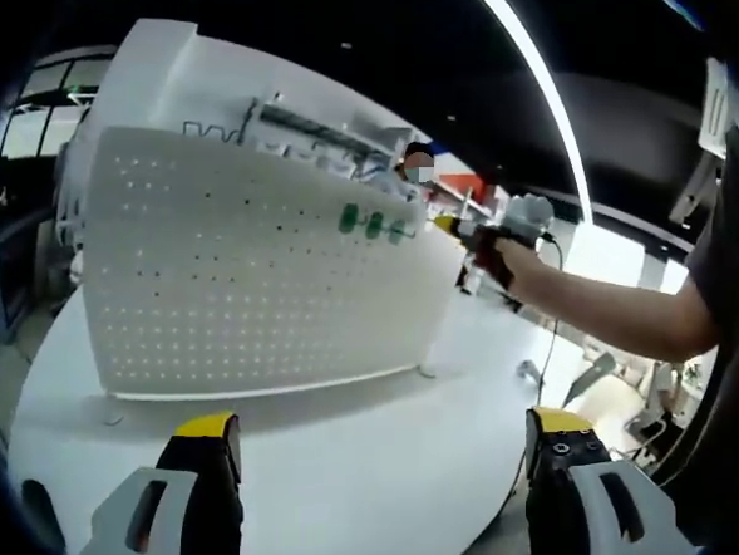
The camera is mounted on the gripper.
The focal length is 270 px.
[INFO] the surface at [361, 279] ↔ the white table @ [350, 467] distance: 30.0 cm.
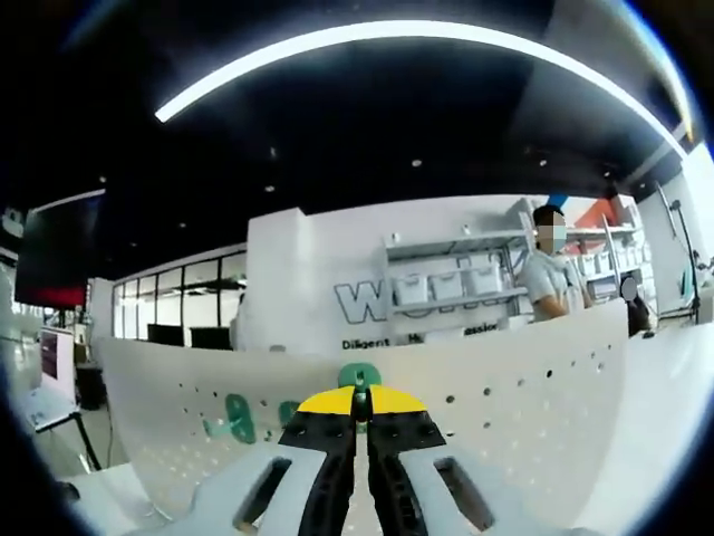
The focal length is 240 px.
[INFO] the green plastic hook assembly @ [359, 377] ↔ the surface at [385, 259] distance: 194.3 cm.
